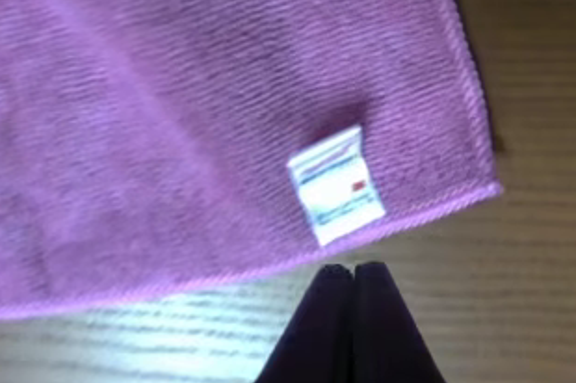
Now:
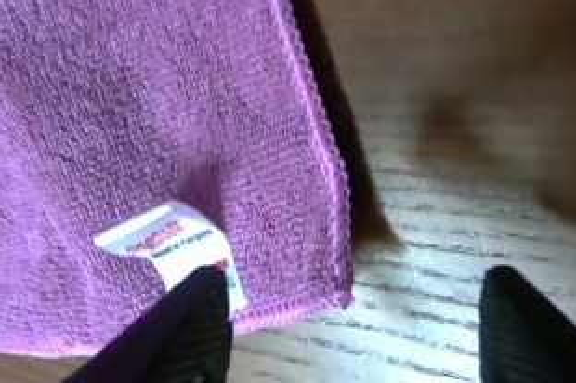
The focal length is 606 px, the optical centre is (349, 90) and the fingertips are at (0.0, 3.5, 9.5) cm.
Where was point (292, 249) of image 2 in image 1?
[430, 163]
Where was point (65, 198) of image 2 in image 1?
[234, 132]
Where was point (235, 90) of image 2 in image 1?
[385, 39]
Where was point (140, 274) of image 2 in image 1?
[289, 198]
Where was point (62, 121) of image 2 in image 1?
[232, 63]
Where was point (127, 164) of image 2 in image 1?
[282, 102]
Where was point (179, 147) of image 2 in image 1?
[322, 88]
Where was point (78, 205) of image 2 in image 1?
[246, 138]
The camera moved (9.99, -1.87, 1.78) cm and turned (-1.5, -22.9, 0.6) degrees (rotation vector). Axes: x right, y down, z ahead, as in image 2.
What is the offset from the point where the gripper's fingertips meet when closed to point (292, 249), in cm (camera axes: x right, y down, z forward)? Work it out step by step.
Match in image 1: (430, 163)
Lens distortion: small
Without the rotation = (430, 163) rotated by (1.5, 22.9, -0.6) degrees = (706, 154)
Shift in x = 706 - 292 = 414 px
Pixels from centre = 706 - 349 = 357 px
Depth = (focal length × move right - pixels from centre × move ahead) / shift = (606 × 9.99 - 357 × 1.78) / 414 = (6053.94 - 635.46) / 414 = 5418.48 / 414 = 13.1 cm
Right of the camera = (x - centre x) × depth / focal length = (292 - 349) × 13.1 / 606 = -1.2 cm
Down from the camera = (y - centre y) × depth / focal length = (249 - 90) × 13.1 / 606 = 3.4 cm
Offset = (right, down, depth) - fingertips = (-1.2, 3.4, 13.1) - (0.0, 3.5, 9.5) = (-1.2, -0.1, 3.6) cm
If I closed now, would that point be between the fingertips? no
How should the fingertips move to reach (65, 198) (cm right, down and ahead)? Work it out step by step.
Match in image 1: (234, 132)
Lens distortion: small
Without the rotation = (234, 132) rotated by (1.5, 22.9, -0.6) degrees = (480, 116)
Shift in x = 480 - 65 = 415 px
Pixels from centre = 480 - 349 = 131 px
Depth = (focal length × move right - pixels from centre × move ahead) / shift = (606 × 9.99 - 131 × 1.78) / 415 = (6053.94 - 233.18) / 415 = 5820.76 / 415 = 14.0 cm
Right of the camera = (x - centre x) × depth / focal length = (65 - 349) × 14.0 / 606 = -6.6 cm
Down from the camera = (y - centre y) × depth / focal length = (198 - 90) × 14.0 / 606 = 2.5 cm
Offset = (right, down, depth) - fingertips = (-6.6, 2.5, 14.0) - (0.0, 3.5, 9.5) = (-6.6, -1.0, 4.5) cm
If I closed now, would that point be between the fingertips? no
